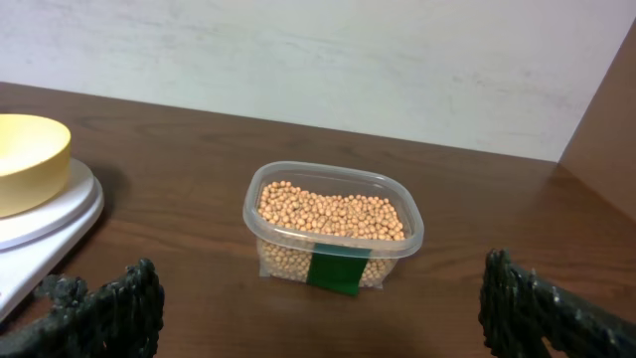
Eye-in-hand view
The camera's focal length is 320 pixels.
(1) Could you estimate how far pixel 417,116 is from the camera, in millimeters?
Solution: About 624mm.
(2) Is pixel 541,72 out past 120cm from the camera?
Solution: Nope.
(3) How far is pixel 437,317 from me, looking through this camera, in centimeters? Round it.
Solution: About 29cm.
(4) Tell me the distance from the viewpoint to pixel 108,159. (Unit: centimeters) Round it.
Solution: About 42cm.
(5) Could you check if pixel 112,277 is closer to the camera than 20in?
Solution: Yep.
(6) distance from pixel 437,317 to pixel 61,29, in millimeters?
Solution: About 678mm.
